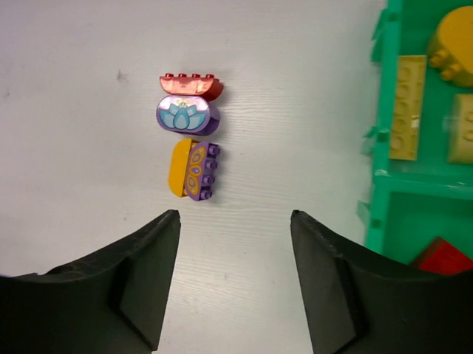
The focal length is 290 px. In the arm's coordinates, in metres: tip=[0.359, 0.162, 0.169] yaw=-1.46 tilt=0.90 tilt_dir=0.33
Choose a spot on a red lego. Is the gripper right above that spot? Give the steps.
Red lego: pixel (208, 88)
Going straight down, the gripper lands at: (278, 198)
Offset right in the image ≈ -0.067 m
Offset up in the image ≈ 0.113 m
Image right, in the arm's axes = (cos(yaw), sin(yaw)) = (cos(-1.46), sin(-1.46)) = (0.111, -0.994)
Image up, in the arm's axes = (-sin(yaw), cos(yaw)) = (0.994, 0.111)
Move = offset right × image right + offset up × image up = -0.067 × (0.111, -0.994) + 0.113 × (0.994, 0.111) = (0.105, 0.079) m
Target = tip + move = (0.359, 0.162) + (0.105, 0.079) = (0.464, 0.241) m
Distance to move = √(0.105² + 0.079²) = 0.131 m
Lined up (within 0.02 m)? 0.131 ≥ 0.02, so no
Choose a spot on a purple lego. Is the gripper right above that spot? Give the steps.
Purple lego: pixel (186, 114)
Going straight down, the gripper lands at: (278, 198)
Offset right in the image ≈ -0.091 m
Offset up in the image ≈ 0.088 m
Image right, in the arm's axes = (cos(yaw), sin(yaw)) = (cos(-1.46), sin(-1.46)) = (0.111, -0.994)
Image up, in the arm's axes = (-sin(yaw), cos(yaw)) = (0.994, 0.111)
Move = offset right × image right + offset up × image up = -0.091 × (0.111, -0.994) + 0.088 × (0.994, 0.111) = (0.077, 0.100) m
Target = tip + move = (0.359, 0.162) + (0.077, 0.100) = (0.436, 0.262) m
Distance to move = √(0.077² + 0.100²) = 0.126 m
Lined up (within 0.02 m)? 0.126 ≥ 0.02, so no
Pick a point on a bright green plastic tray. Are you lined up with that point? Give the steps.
Bright green plastic tray: pixel (421, 202)
Going straight down, the gripper lands at: (278, 198)
Offset right in the image ≈ 0.133 m
Offset up in the image ≈ -0.003 m
Image right, in the arm's axes = (cos(yaw), sin(yaw)) = (cos(-1.46), sin(-1.46)) = (0.111, -0.994)
Image up, in the arm's axes = (-sin(yaw), cos(yaw)) = (0.994, 0.111)
Move = offset right × image right + offset up × image up = 0.133 × (0.111, -0.994) + (-0.003) × (0.994, 0.111) = (0.012, -0.133) m
Target = tip + move = (0.359, 0.162) + (0.012, -0.133) = (0.371, 0.029) m
Distance to move = √(0.012² + (-0.133)²) = 0.134 m
Lined up (within 0.02 m)? 0.134 ≥ 0.02, so no
